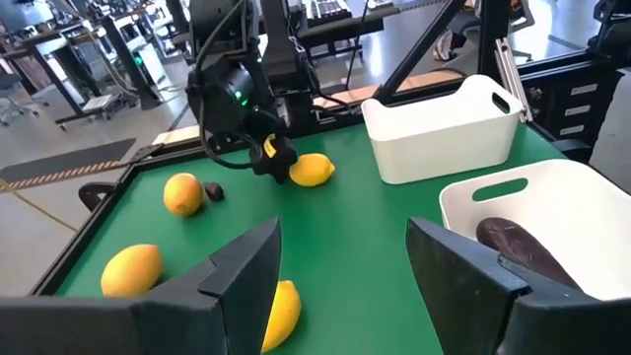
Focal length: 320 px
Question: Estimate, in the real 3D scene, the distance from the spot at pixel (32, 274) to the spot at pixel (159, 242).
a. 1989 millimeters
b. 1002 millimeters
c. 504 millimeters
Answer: a

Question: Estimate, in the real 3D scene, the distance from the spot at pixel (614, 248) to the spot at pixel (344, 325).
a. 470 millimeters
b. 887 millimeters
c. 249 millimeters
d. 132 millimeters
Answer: c

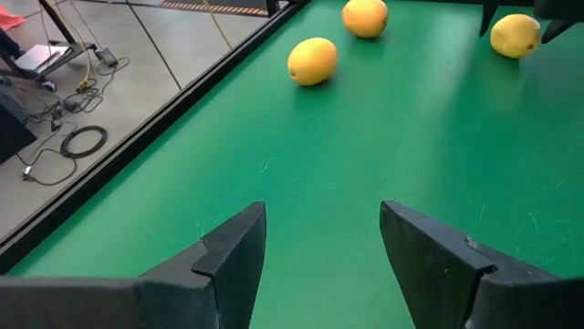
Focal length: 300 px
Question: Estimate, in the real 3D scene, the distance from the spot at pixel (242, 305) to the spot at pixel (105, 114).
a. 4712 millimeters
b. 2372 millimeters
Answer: b

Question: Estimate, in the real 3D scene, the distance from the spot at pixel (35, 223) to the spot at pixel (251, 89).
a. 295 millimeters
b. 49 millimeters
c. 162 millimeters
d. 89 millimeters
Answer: a

